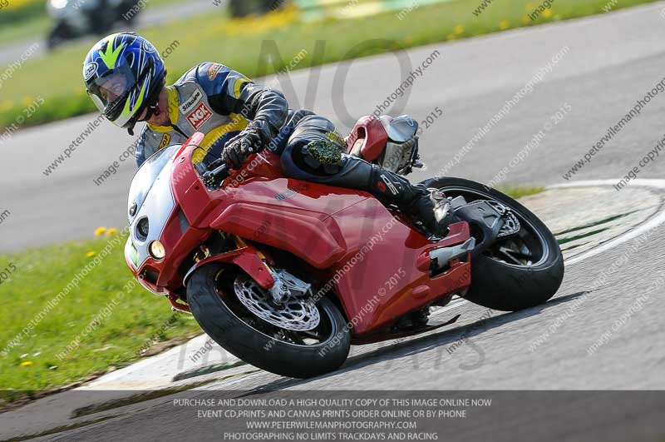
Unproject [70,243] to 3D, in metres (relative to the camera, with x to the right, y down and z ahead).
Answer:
(-2.73, 0.23, 21.78)

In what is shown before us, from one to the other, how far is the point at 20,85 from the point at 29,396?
1457 inches

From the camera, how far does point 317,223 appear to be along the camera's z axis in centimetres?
1060

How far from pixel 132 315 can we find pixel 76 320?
2.45ft

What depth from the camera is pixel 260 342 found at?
9.60 meters

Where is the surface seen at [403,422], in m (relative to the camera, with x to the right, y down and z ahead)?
(0.28, 0.78, 8.11)

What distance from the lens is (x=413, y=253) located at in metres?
11.0

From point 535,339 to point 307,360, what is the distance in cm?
112

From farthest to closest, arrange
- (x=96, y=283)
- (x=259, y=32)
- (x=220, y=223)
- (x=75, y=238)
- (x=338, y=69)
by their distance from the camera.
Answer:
(x=259, y=32)
(x=338, y=69)
(x=75, y=238)
(x=96, y=283)
(x=220, y=223)

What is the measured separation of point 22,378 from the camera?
14.1m

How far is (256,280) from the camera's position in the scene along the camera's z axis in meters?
9.84

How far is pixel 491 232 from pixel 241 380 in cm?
162

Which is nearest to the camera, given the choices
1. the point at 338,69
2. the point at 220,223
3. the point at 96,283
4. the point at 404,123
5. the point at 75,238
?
the point at 220,223

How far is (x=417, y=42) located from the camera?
1334 inches

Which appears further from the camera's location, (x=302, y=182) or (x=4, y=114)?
(x=4, y=114)

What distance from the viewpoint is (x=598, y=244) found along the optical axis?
13.6m

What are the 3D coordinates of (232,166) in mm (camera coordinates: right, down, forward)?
(-497, -272, 10359)

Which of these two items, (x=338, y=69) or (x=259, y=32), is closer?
(x=338, y=69)

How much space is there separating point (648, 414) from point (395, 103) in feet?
68.6

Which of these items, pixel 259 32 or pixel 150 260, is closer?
pixel 150 260

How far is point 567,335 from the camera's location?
9344 mm

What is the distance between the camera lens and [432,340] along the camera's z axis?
11031 millimetres

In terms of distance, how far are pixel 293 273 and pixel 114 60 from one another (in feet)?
5.11
